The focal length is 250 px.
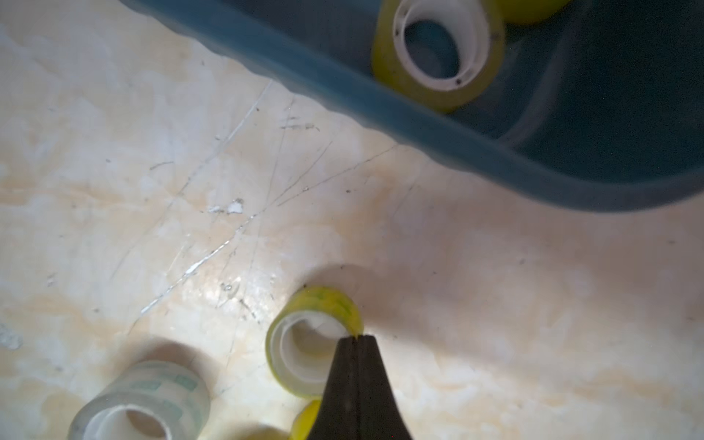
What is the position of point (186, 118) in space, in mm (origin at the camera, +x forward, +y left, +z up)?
(108, 72, 41)

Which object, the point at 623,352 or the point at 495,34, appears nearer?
the point at 495,34

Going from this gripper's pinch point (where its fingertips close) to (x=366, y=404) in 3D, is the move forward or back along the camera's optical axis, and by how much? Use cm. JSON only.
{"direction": "back", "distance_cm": 3.2}

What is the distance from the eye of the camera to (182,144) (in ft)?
0.358

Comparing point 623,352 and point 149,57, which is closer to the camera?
point 149,57

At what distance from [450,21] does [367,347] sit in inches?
4.77

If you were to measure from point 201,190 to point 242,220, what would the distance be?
2.2 cm

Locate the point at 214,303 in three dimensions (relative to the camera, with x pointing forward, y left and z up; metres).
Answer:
(0.117, 0.065, -0.038)

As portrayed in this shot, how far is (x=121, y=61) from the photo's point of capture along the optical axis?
10.4cm

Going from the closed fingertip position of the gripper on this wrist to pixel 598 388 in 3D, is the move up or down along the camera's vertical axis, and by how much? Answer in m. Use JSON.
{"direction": "down", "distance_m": 0.036}

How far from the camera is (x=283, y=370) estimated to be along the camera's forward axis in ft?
0.348

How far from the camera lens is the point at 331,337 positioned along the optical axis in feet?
0.395

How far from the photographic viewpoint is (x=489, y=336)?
0.127 meters

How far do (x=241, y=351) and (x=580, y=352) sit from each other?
176 millimetres

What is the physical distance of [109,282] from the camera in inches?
4.45

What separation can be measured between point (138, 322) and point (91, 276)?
2.8cm

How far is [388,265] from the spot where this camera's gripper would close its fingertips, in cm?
4.2

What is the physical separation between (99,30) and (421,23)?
0.444ft

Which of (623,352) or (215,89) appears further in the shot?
(623,352)

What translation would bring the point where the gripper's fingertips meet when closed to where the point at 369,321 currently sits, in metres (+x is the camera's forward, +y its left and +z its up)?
(0.027, -0.008, 0.003)

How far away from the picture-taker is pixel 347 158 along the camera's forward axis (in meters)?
0.114

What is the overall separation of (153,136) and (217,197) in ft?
0.119

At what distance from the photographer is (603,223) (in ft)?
0.408

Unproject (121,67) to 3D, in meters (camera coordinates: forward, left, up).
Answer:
(0.104, 0.098, 0.060)

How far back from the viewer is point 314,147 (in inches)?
4.43
